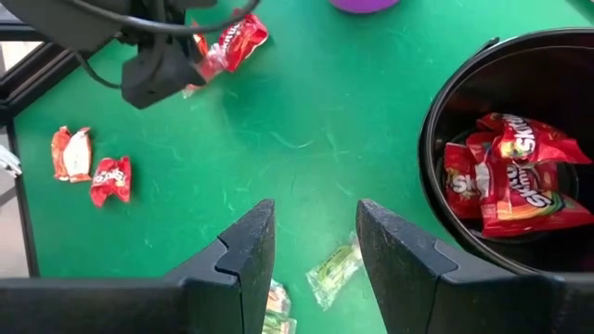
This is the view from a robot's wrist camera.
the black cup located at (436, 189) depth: 18.0 cm
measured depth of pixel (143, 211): 38.6 cm
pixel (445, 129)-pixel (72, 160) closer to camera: pixel (445, 129)
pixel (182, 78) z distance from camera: 26.5 cm
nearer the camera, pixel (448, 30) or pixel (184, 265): pixel (184, 265)
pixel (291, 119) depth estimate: 34.7 cm
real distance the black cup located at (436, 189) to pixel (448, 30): 21.6 cm
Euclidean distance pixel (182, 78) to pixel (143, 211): 20.6 cm
